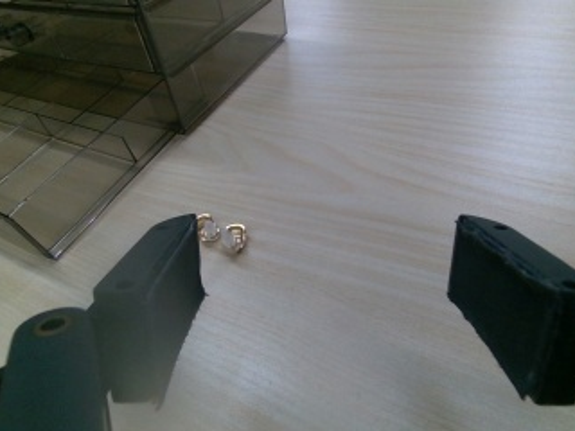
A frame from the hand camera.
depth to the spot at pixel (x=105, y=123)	24.9 centimetres
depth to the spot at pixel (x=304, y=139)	21.5 centimetres
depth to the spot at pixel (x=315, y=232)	17.2 centimetres
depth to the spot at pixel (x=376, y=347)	13.5 centimetres
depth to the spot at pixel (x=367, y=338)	13.7 centimetres
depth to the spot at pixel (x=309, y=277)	15.7 centimetres
